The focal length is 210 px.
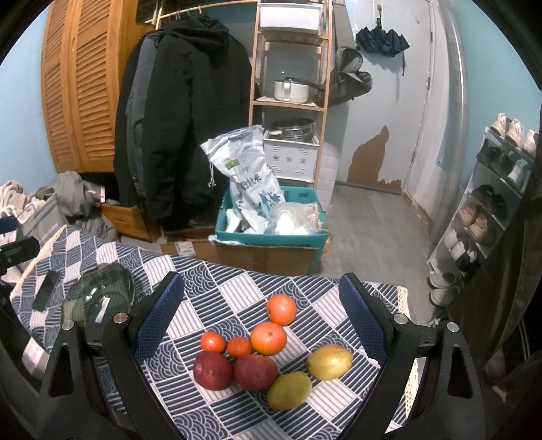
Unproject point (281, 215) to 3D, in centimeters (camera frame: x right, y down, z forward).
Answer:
(6.3, -1.2, 67.5)

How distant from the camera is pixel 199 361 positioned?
0.901 feet

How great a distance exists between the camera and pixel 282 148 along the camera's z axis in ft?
2.54

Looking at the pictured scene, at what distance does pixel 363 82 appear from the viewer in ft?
1.99

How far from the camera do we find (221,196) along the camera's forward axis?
2.513ft

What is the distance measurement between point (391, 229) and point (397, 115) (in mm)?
912

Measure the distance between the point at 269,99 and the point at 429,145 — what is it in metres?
1.40

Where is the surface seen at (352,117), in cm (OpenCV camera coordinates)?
(68.5, -77.0, 134.8)

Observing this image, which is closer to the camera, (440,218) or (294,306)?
(294,306)

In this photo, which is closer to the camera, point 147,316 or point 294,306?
point 147,316

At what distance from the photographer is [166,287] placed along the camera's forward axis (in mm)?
93

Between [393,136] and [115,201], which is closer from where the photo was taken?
[115,201]

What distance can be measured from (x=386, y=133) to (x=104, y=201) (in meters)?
2.02

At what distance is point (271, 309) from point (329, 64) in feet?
2.71

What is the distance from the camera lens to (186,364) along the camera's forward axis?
0.30m

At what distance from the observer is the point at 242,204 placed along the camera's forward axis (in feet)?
2.26

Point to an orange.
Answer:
(268, 337)

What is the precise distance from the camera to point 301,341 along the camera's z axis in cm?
36.2
